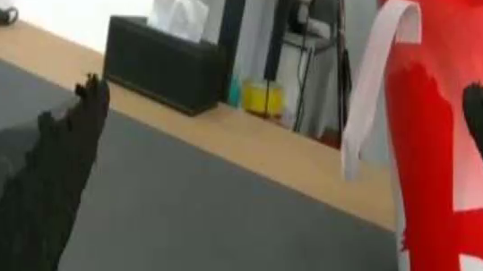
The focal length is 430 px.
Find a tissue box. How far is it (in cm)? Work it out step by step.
Position in the image: (179, 71)
Endpoints: (106, 43), (224, 88)
Span in the image = sqrt((224 - 106)^2 + (88 - 43)^2) = 126 px
Physical span ≈ 26.2 cm
Depth = focal length * physical span / span in the image = 430 * 26.2 / 126 = 89.4 cm
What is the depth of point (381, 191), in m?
0.72
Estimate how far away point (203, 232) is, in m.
0.48
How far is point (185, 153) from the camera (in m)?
0.63
